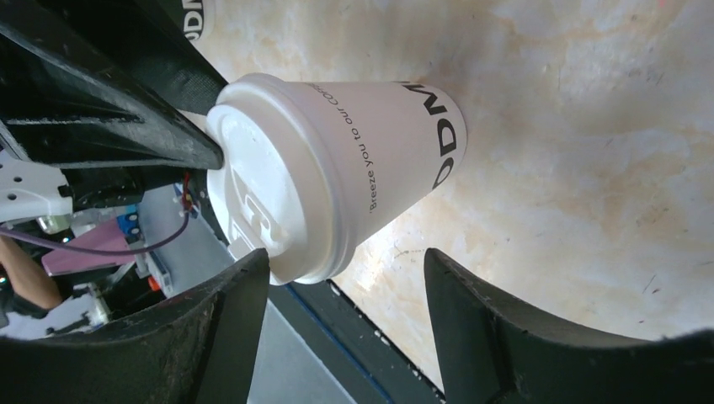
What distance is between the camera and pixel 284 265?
145 mm

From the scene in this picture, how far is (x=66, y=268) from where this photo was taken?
2.785ft

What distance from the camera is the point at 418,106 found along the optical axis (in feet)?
0.581

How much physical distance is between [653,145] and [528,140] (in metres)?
0.050

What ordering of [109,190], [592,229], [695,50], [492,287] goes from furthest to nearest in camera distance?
1. [109,190]
2. [592,229]
3. [695,50]
4. [492,287]

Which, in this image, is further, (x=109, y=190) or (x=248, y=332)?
(x=109, y=190)

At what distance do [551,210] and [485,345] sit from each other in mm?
127

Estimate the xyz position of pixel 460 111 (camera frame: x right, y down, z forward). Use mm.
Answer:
(57, -52, 202)

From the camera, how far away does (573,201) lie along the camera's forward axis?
176mm

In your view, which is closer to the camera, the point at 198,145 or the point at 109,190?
the point at 198,145

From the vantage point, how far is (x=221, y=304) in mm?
92

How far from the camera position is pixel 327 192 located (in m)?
0.128

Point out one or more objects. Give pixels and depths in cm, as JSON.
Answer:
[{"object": "takeout coffee", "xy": [338, 167], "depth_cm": 13.0}]

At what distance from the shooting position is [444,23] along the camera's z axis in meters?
0.193

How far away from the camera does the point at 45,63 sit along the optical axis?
5.29 inches

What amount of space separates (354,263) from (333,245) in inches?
7.37

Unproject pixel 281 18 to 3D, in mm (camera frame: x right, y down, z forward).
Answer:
(-59, -146, 284)

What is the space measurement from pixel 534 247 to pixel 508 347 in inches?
5.67
